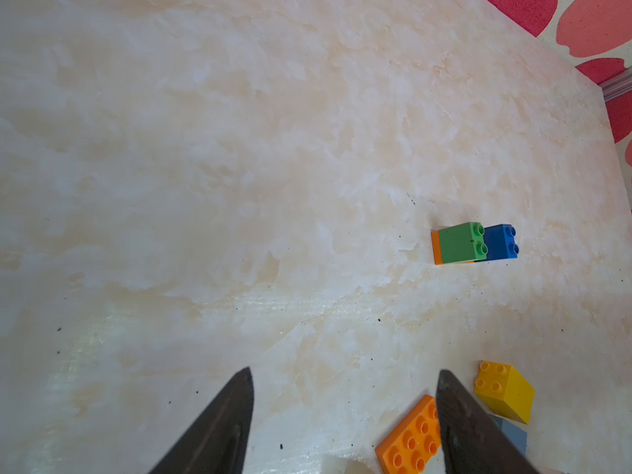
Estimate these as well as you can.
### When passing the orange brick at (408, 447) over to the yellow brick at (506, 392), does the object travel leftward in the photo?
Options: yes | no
no

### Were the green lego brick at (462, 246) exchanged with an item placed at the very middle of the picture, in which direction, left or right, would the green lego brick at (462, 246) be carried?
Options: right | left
left

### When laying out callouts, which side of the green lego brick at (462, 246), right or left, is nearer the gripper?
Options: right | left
left

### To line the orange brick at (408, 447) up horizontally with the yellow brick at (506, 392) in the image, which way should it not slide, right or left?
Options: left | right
left

